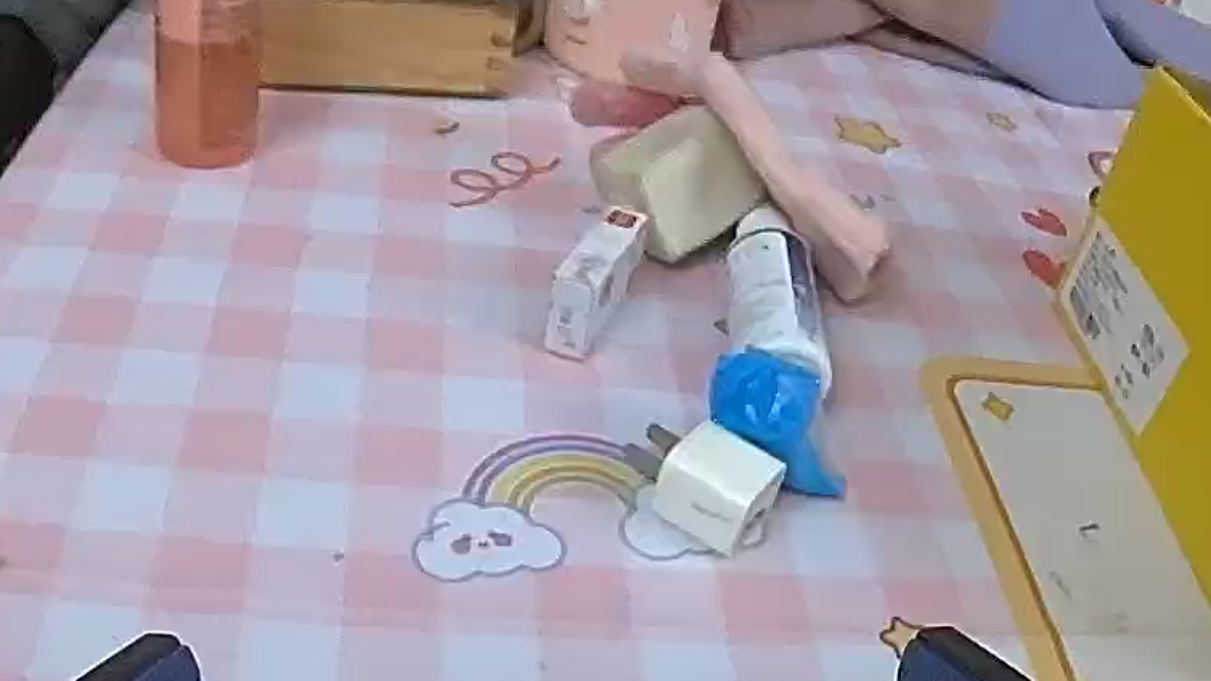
> Treated as a south-up map, would the beige block at 680,182 lie to the south of the white tube?
yes
> If I'm facing the camera, should I look to my right or left of the white plug adapter to find the pink spray bottle at 209,5?
right
> If you listed the objects in the order a Hebrew reader scans a line, which comes first, the white plug adapter or the pink spray bottle at 209,5?
the white plug adapter
> Treating the picture as a map oriented with north at the top, which is further south: the pink spray bottle at 209,5 or the white plug adapter?
the white plug adapter
